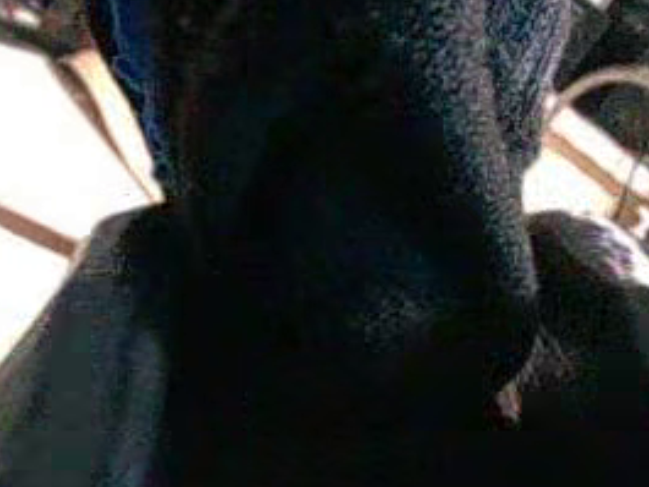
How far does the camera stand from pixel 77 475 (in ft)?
0.205

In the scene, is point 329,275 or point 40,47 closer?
point 329,275

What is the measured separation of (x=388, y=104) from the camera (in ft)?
0.224

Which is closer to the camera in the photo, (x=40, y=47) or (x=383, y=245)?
(x=383, y=245)

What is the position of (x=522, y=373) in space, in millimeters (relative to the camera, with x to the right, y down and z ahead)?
(16, 10, 83)

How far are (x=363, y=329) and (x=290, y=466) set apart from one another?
0.045 feet

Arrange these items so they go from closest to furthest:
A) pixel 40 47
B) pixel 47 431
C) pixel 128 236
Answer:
1. pixel 47 431
2. pixel 128 236
3. pixel 40 47

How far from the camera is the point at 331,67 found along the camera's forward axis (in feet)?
0.223

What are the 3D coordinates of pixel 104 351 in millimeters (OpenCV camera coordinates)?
(-16, 8, 72)

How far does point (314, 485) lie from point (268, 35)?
0.036 meters

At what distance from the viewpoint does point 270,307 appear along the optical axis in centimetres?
7.9

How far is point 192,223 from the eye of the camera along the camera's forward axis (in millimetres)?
80

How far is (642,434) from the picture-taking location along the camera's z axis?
0.071 metres

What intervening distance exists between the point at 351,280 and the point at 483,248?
1.0cm

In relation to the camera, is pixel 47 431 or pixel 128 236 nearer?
pixel 47 431

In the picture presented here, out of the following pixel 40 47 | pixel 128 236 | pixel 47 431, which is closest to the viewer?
pixel 47 431

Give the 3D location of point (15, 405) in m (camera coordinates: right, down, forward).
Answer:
(-0.021, 0.011, 0.067)

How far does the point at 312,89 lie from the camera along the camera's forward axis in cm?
6.9

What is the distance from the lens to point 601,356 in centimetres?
7.7

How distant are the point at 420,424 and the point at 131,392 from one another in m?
0.025

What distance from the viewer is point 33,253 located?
0.413 metres

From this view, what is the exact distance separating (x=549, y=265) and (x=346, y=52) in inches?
1.20
